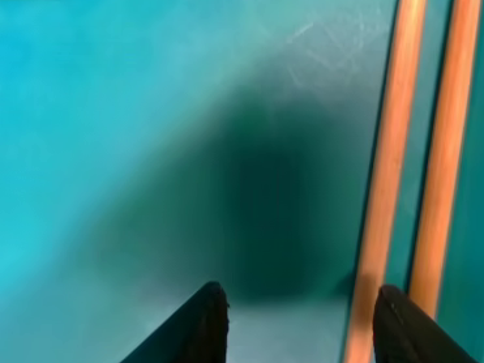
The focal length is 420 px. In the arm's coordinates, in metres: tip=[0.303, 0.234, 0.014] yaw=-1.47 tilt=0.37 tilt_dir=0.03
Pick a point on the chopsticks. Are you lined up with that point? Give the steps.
Chopsticks: pixel (397, 114)
Going straight down, the gripper lands at: (296, 274)
Gap right in the picture: about 0.026 m
Gap up in the picture: about 0.044 m
Picture right, in the arm's axes = (cos(yaw), sin(yaw)) = (cos(-1.47), sin(-1.47)) = (0.101, -0.995)
Picture up, in the arm's axes = (-sin(yaw), cos(yaw)) = (0.995, 0.101)
Move = gap right * picture right + gap up * picture up = 0.026 * (0.101, -0.995) + 0.044 * (0.995, 0.101) = (0.046, -0.021) m
Target = tip + move = (0.303, 0.234) + (0.046, -0.021) = (0.349, 0.213) m
Length of the move = sqrt(0.046^2 + (-0.021)^2) = 0.051 m
Lined up (within 0.02 m)? 0.051 >= 0.02, so no
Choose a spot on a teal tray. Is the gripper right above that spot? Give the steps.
Teal tray: pixel (82, 114)
Going straight down, the gripper lands at: (296, 274)
Gap right in the picture: about -0.058 m
Gap up in the picture: about 0.043 m
Picture right, in the arm's axes = (cos(yaw), sin(yaw)) = (cos(-1.47), sin(-1.47)) = (0.101, -0.995)
Picture up, in the arm's axes = (-sin(yaw), cos(yaw)) = (0.995, 0.101)
Move = gap right * picture right + gap up * picture up = -0.058 * (0.101, -0.995) + 0.043 * (0.995, 0.101) = (0.037, 0.062) m
Target = tip + move = (0.303, 0.234) + (0.037, 0.062) = (0.340, 0.296) m
Length of the move = sqrt(0.037^2 + 0.062^2) = 0.072 m
Lined up (within 0.02 m)? 0.072 >= 0.02, so no
